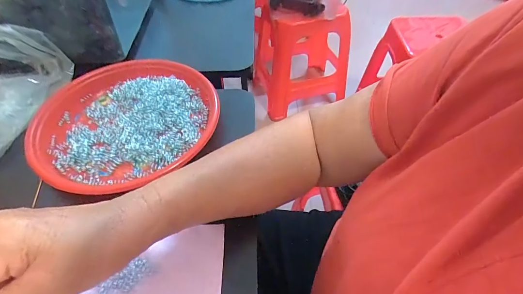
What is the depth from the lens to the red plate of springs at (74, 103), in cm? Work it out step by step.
Opposite edges: (32, 169), (210, 83)
True span across the view ≈ 26.8 cm
Span in the image = √((210 − 32)² + (169 − 83)²) = 198 px
Focal length ≈ 300 px
Depth = focal length × true span ÷ span in the image = 300 × 26.8 ÷ 198 = 40.6 cm
